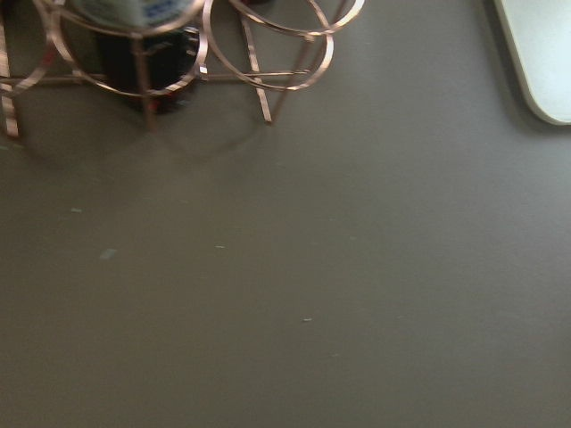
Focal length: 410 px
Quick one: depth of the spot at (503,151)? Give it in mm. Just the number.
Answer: 393
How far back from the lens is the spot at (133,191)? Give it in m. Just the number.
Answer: 0.293
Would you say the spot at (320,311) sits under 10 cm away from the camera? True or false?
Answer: False
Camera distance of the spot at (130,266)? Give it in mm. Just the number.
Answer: 280
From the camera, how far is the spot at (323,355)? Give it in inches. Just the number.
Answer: 11.8
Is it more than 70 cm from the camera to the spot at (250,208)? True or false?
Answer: False
